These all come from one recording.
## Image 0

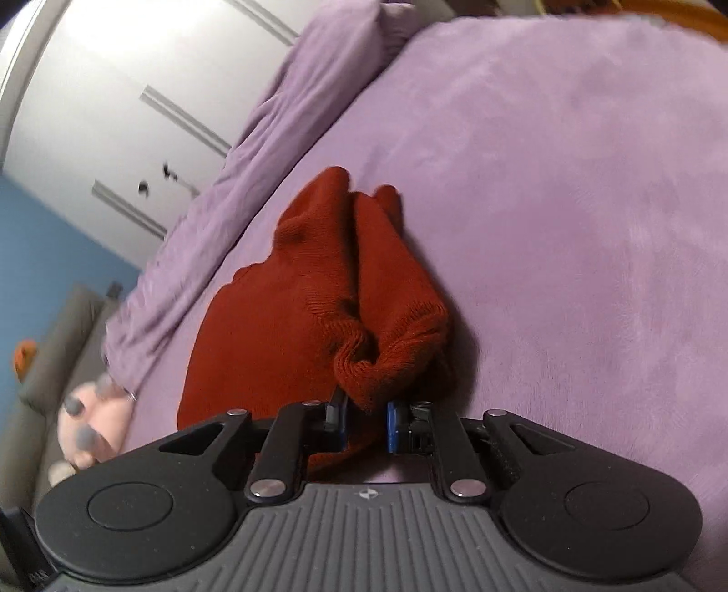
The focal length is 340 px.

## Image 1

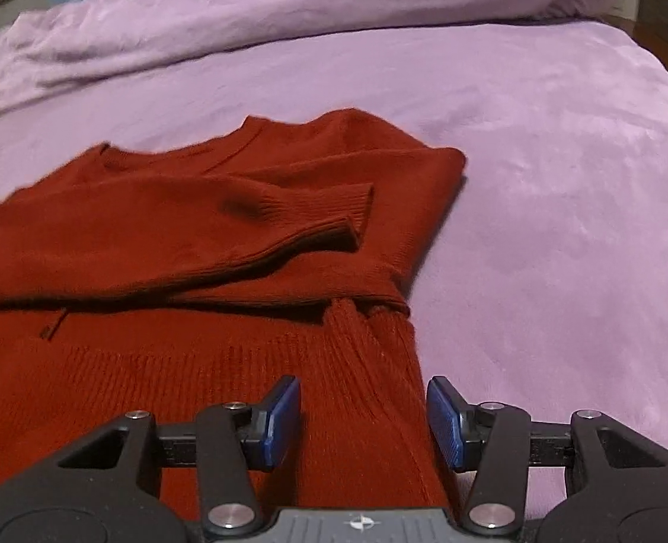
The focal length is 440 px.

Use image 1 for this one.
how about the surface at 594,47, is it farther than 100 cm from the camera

Nope

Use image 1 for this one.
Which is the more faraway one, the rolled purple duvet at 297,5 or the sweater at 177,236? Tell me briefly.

The rolled purple duvet is the more distant one.

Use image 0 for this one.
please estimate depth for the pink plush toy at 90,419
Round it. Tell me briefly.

It's 83 cm away.

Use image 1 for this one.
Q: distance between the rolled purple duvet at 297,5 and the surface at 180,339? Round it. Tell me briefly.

It's about 61 cm.

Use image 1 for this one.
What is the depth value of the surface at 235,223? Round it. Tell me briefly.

About 29 cm.

